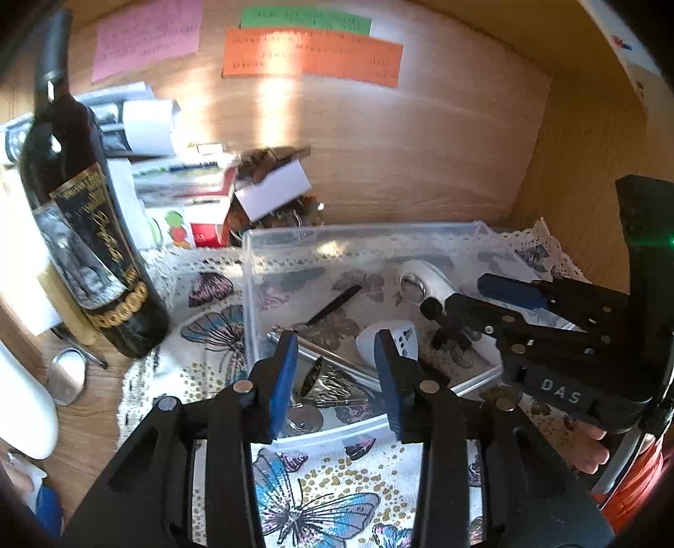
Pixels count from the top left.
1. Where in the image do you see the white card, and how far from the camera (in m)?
[274, 194], 0.240 metres
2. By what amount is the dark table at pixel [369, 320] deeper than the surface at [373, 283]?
This photo doesn't show any dark table.
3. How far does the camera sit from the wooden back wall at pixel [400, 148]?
around 0.314 metres
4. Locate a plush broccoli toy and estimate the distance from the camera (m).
I don't see the plush broccoli toy anywhere in the frame.
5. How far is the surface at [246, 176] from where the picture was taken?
around 0.225 metres
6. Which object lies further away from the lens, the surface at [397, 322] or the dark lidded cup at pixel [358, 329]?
I can't answer that: there isn't a dark lidded cup in the photo.
